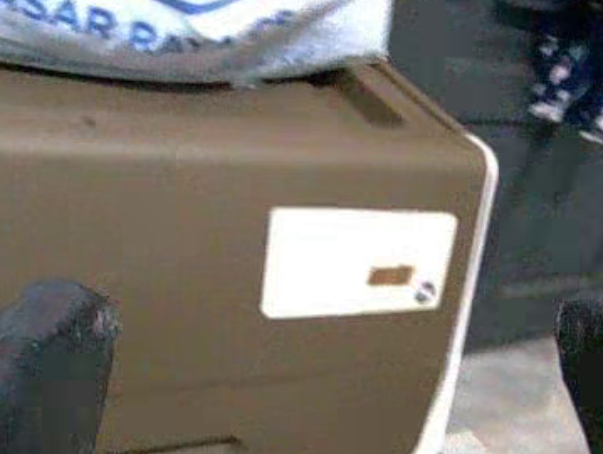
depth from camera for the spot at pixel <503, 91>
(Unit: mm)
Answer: approximately 951 mm
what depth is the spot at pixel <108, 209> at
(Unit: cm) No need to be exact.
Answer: approximately 27 cm
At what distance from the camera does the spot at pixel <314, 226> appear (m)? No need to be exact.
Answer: approximately 0.31 m
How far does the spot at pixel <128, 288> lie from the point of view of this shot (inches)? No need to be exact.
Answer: approximately 11 in
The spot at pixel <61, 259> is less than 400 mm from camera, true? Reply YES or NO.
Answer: YES
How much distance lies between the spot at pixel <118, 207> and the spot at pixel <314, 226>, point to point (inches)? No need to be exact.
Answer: approximately 3 in
